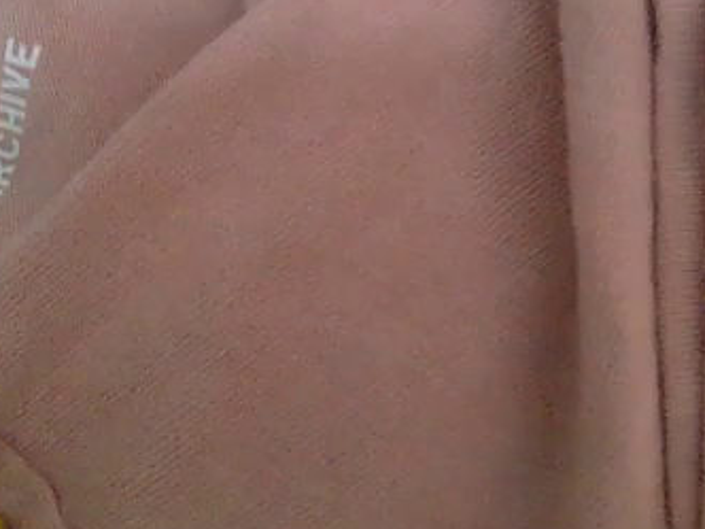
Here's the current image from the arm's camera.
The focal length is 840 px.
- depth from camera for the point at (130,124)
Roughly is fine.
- ~4 inches
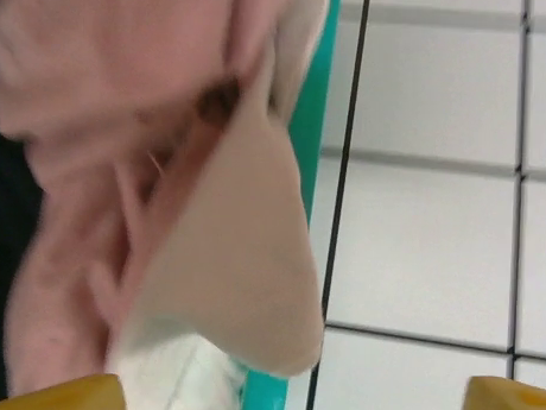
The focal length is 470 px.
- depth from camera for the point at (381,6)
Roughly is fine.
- ~12 inches
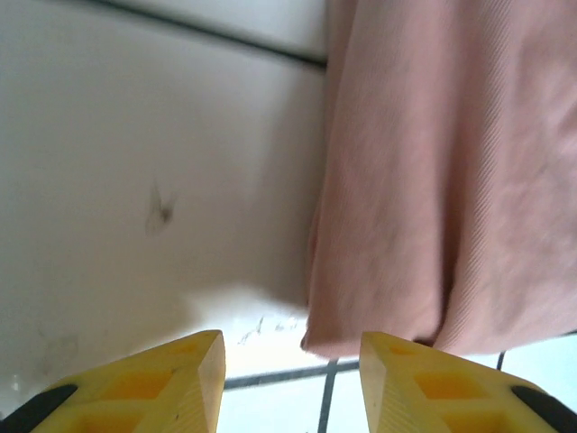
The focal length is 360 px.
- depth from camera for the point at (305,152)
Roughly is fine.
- ~4 inches
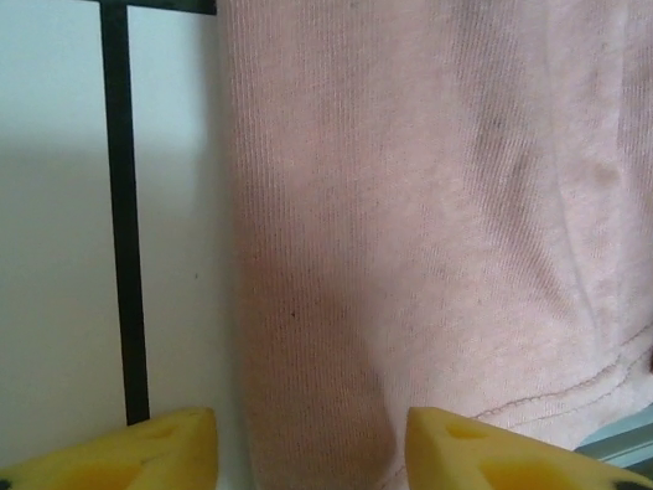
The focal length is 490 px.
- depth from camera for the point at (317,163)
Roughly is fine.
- ~3 inches
